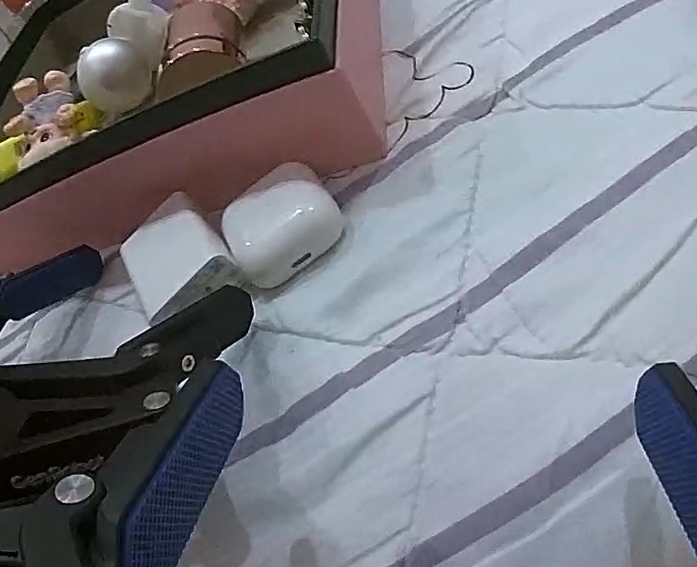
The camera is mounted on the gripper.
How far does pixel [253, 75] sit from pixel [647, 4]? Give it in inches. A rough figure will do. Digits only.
7
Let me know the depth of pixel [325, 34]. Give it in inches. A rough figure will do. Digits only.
7
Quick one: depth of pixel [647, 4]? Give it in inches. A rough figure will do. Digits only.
8
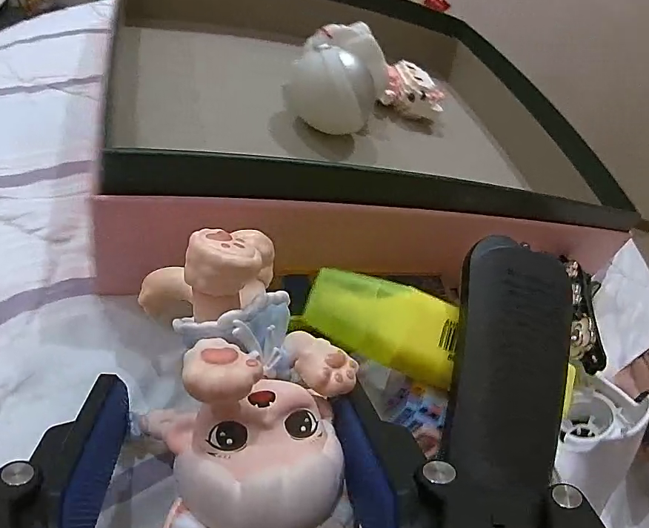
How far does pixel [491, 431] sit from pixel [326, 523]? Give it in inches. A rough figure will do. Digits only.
2
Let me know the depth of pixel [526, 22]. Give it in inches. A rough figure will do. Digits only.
50
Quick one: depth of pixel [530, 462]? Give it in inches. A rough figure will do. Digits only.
5
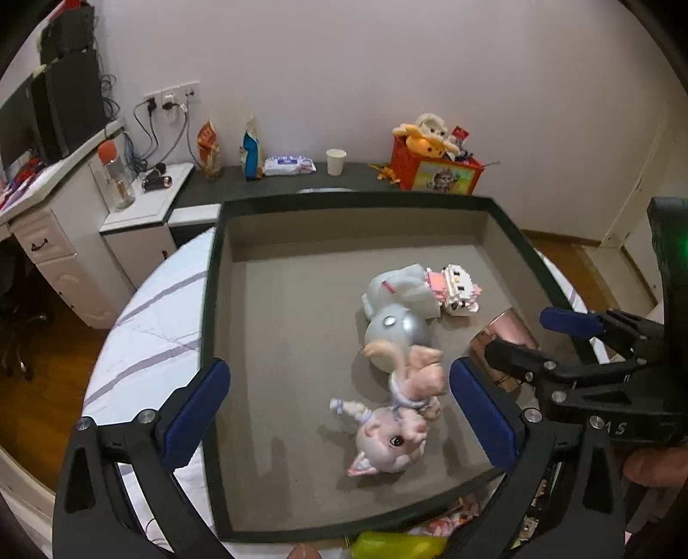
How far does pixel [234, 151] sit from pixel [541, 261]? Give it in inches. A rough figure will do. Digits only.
43
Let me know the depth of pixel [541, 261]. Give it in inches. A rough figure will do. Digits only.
8
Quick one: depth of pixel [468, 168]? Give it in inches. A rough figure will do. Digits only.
34
